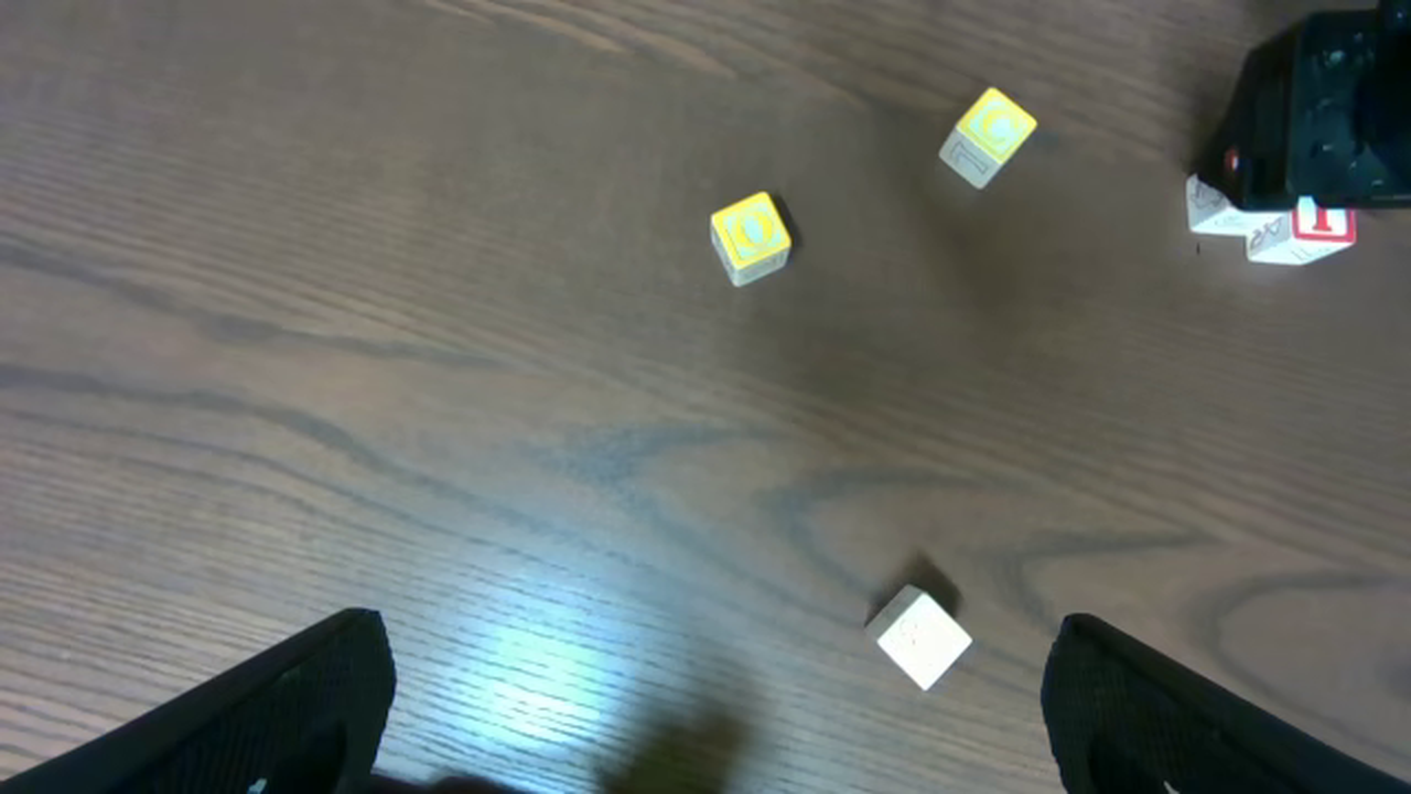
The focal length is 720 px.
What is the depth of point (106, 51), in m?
0.385
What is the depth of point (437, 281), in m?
0.365
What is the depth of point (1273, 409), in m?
0.354
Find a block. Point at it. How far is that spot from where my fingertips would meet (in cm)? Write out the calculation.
Where the fingertips would meet: pixel (704, 651), depth ≈ 9.5 cm
Block: pixel (913, 629), depth ≈ 31.1 cm
Ahead = object depth − fingertip depth = 31.1 − 9.5 = 21.6 cm
Right of the fingertips ≈ 8.9 cm
Down from the fingertips ≈ 6.7 cm
Distance = √(ahead² + right² + down²) = √(21.6² + 8.9² + 6.7²) = 24.3 cm
